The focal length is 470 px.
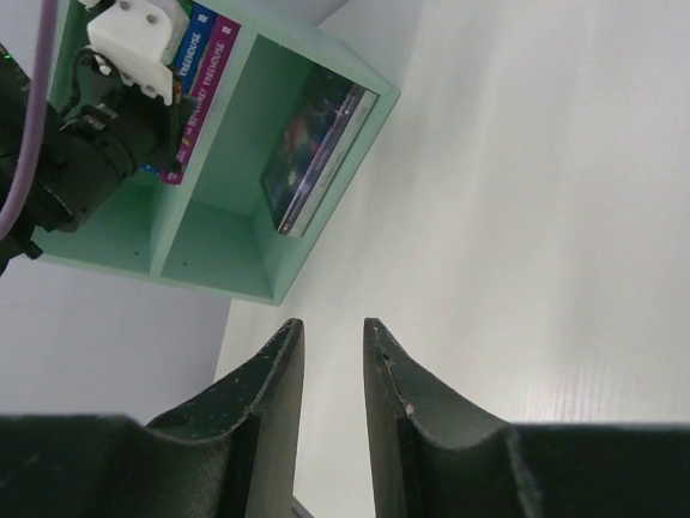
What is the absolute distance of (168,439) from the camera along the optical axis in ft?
0.13

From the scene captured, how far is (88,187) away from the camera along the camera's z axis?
340mm

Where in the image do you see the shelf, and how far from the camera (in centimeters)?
(213, 247), 71.1 centimeters

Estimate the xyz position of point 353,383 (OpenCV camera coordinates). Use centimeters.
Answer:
(1.0, 13.2, 50.0)

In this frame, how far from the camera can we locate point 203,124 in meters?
0.52

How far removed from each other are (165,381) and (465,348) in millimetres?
691

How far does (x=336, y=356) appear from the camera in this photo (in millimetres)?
541

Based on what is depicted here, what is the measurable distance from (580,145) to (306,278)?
39.6cm

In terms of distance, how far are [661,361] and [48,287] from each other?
0.86 meters

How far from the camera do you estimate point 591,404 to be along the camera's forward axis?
0.29 meters

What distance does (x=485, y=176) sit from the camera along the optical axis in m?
0.41

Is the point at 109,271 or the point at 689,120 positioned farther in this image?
the point at 109,271

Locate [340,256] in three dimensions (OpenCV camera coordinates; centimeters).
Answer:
(-0.5, -0.4, 58.0)

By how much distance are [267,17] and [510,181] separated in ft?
1.05

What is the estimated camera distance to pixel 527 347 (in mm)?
333

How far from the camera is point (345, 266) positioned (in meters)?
0.57

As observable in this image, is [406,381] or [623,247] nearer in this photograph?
[406,381]
